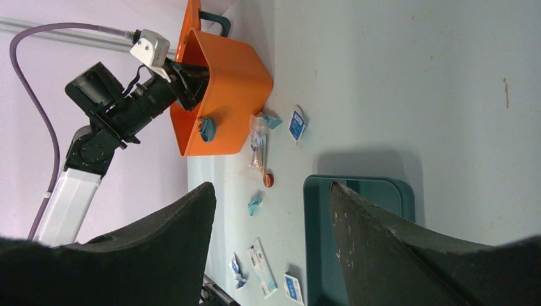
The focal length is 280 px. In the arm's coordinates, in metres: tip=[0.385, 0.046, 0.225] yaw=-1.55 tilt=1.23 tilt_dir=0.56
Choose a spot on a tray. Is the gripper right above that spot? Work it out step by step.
Tray: pixel (376, 190)
Spot straight below the gripper: (446, 178)
Offset right in the image ≈ -0.078 m
Offset up in the image ≈ -0.016 m
Image right, in the arm's axes = (cos(yaw), sin(yaw)) = (cos(-1.55), sin(-1.55)) = (0.021, -1.000)
Image up, in the arm's axes = (-sin(yaw), cos(yaw)) = (1.000, 0.021)
Move = offset right * image right + offset up * image up = -0.078 * (0.021, -1.000) + (-0.016) * (1.000, 0.021) = (-0.018, 0.078) m
Goal = tip + move = (0.385, 0.046) + (-0.018, 0.078) = (0.367, 0.124) m
Distance to move = sqrt((-0.018)^2 + 0.078^2) = 0.080 m
Lined up (within 0.02 m)? 0.080 >= 0.02, so no
